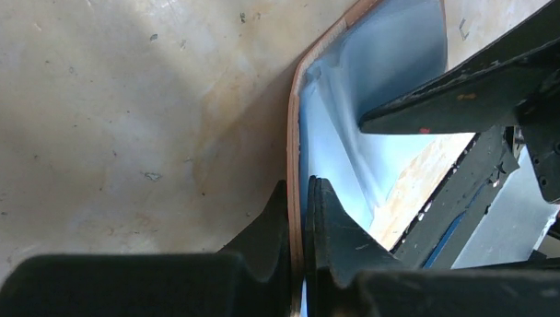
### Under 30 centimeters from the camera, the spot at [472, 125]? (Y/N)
Y

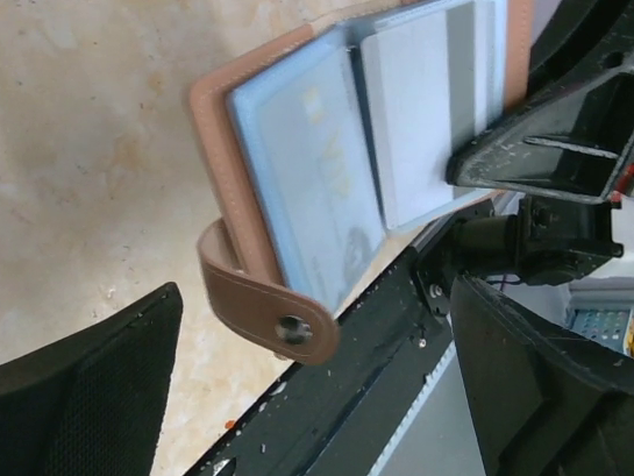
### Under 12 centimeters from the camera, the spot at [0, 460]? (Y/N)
Y

